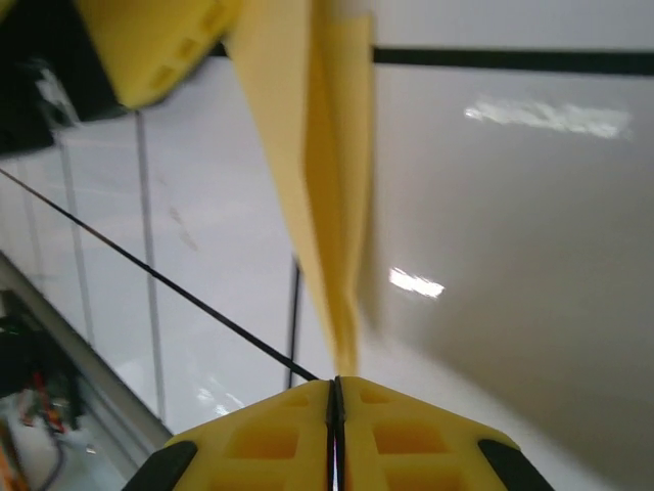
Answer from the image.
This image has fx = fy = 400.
Calculate the distance from the folded paper located at (322, 184) to the surface at (457, 327).
5.0 cm.

Of the two, the folded paper located at (322, 184) and the surface at (242, 159), which is closest to the camera?
The folded paper located at (322, 184).

Tell me how far into the scene the surface at (614, 356) sits, measured from the camera.
7.7 cm.

Camera distance of the surface at (548, 98)?
7.4 cm.

Which one is more distant from the lens: the surface at (457, 327) or the surface at (97, 344)?
The surface at (97, 344).

